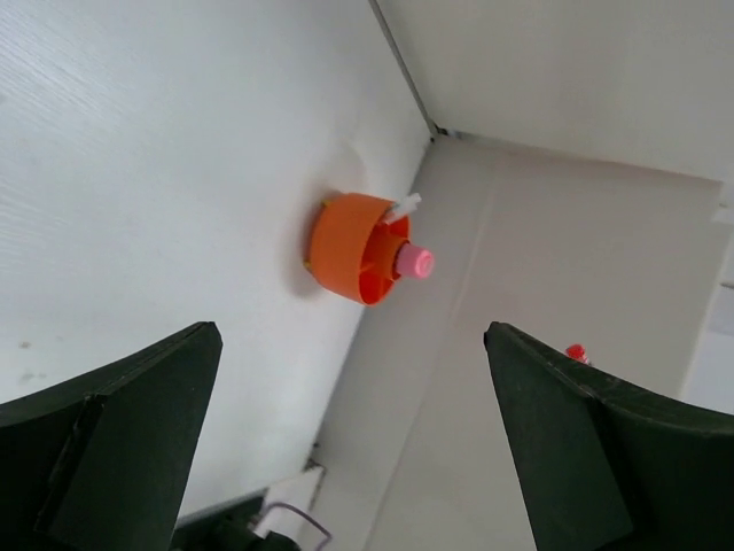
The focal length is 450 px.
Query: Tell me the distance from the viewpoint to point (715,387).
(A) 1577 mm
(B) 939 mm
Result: A
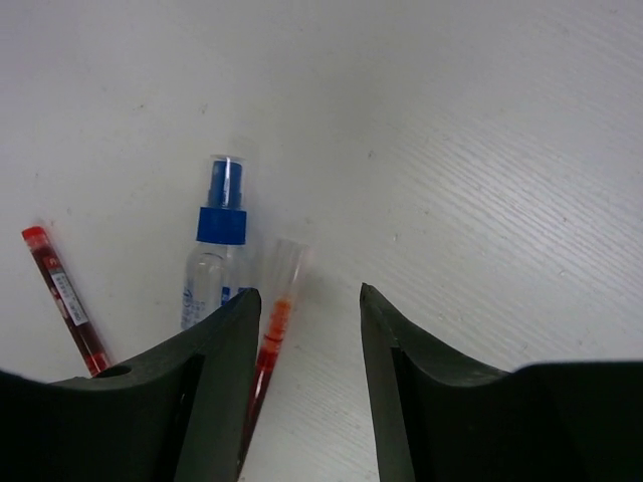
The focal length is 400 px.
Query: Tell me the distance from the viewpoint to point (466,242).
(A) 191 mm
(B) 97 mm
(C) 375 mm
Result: A
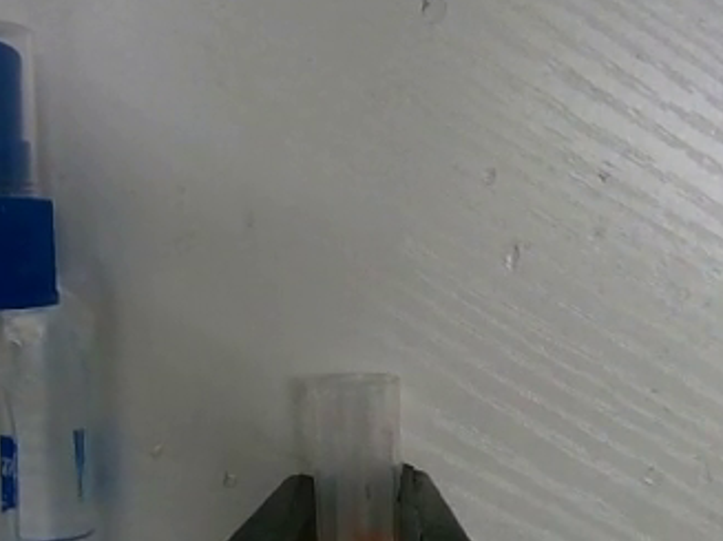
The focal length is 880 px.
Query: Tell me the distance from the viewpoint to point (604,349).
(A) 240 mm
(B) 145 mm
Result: B
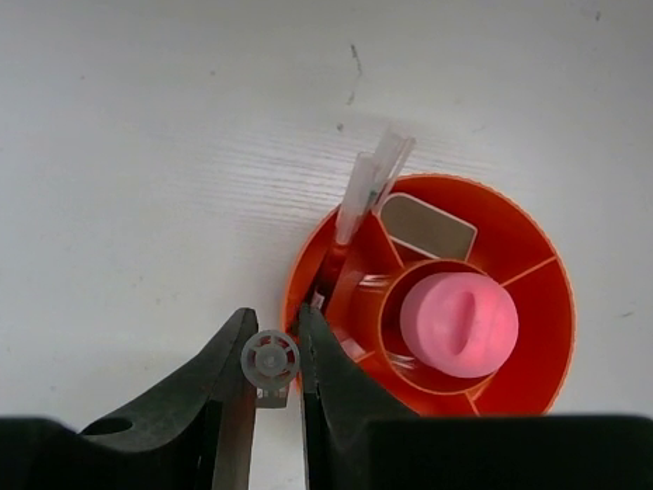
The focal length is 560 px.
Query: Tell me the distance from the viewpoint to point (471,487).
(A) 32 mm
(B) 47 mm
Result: A
